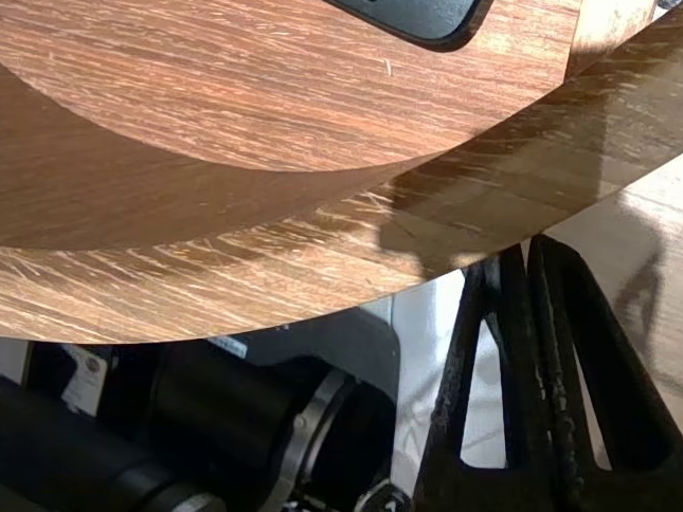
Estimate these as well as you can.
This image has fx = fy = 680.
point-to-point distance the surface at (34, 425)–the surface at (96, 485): 56 millimeters
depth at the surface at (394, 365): 491 millimeters
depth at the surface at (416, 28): 177 millimeters
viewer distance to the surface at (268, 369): 604 millimeters
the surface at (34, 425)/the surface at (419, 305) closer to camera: the surface at (34, 425)
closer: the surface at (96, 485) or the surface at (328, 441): the surface at (96, 485)
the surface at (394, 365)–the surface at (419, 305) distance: 49 millimeters
